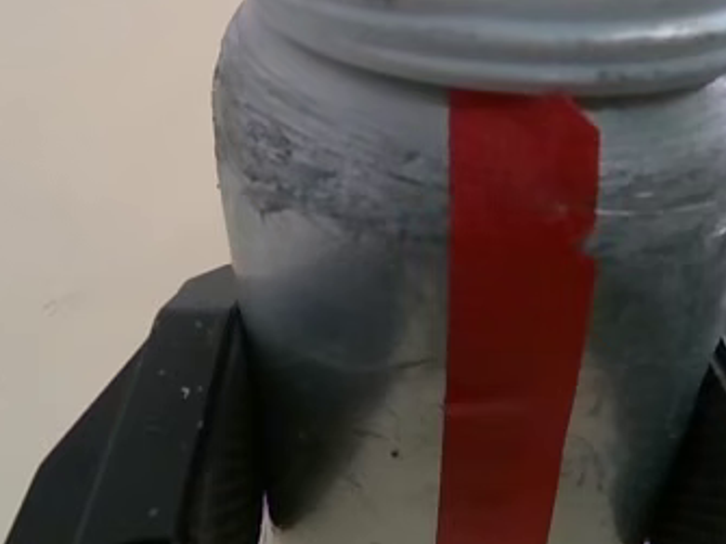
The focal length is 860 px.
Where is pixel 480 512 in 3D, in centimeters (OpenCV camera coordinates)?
(1.0, 2.0, 7.0)

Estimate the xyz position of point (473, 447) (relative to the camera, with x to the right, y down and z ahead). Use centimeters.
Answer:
(0.8, 1.3, 6.6)

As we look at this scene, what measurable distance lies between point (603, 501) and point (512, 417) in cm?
1.5

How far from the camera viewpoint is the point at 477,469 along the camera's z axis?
0.221ft

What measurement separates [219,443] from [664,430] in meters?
0.036

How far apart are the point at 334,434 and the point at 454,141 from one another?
2.8cm

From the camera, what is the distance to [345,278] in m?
0.062

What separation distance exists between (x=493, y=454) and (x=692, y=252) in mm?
21

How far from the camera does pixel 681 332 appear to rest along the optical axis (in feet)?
0.209

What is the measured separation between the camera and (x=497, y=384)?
6.3 centimetres

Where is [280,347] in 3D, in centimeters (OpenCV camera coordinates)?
(-0.7, 0.6, 7.0)

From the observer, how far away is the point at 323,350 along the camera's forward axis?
0.066m

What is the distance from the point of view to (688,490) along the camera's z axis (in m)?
0.076

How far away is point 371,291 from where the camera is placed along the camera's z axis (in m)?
0.061

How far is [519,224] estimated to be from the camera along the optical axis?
0.057 metres

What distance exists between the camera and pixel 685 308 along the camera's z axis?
62 mm
